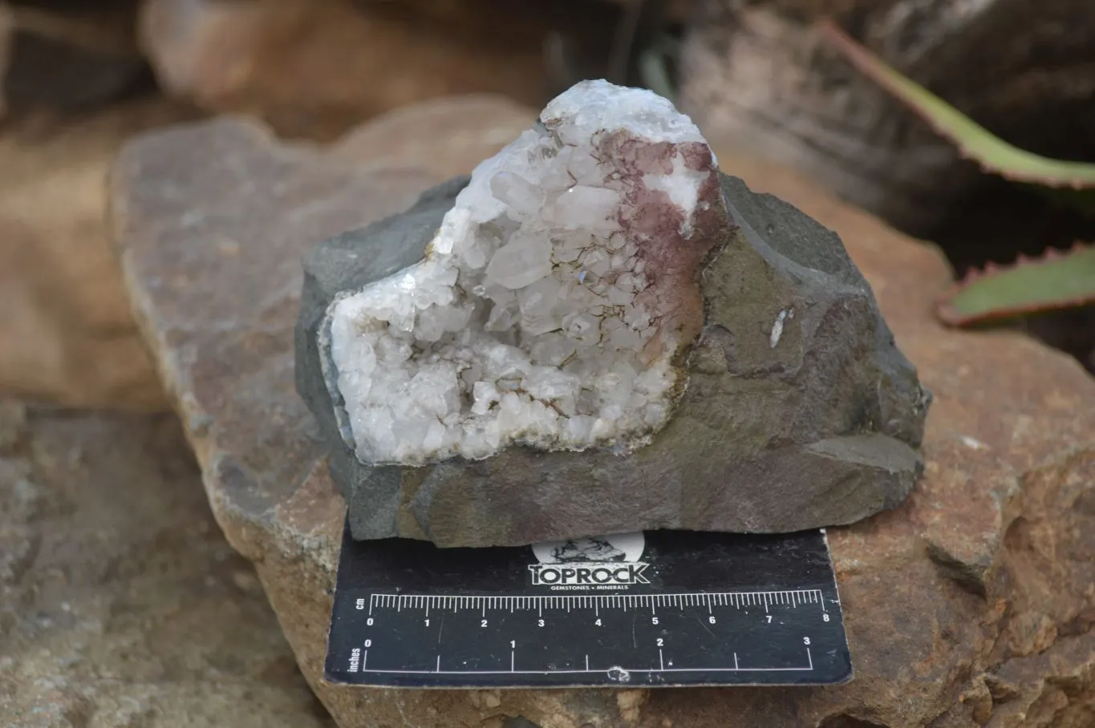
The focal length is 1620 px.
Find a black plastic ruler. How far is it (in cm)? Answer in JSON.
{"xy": [590, 613], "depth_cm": 28.8}
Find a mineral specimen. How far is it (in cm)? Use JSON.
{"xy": [603, 348], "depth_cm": 28.3}
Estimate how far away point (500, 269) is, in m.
0.275
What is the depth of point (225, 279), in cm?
38.9
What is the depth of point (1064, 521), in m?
0.324
